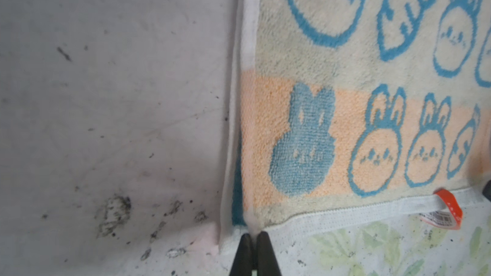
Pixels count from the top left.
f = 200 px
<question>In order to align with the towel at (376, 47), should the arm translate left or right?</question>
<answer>right</answer>
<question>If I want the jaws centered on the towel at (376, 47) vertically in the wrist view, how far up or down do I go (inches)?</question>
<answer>up by 3.0</answer>
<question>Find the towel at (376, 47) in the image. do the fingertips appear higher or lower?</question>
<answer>lower</answer>
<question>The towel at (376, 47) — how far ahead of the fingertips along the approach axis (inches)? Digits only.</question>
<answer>2.2</answer>
